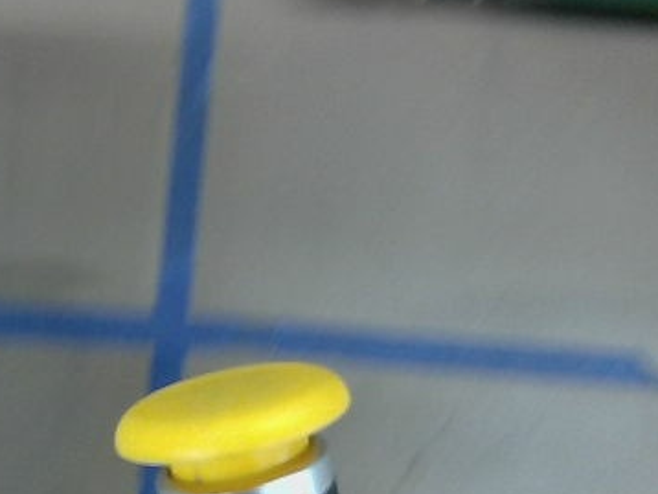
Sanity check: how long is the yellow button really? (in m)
0.040 metres
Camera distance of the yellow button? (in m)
0.139 metres
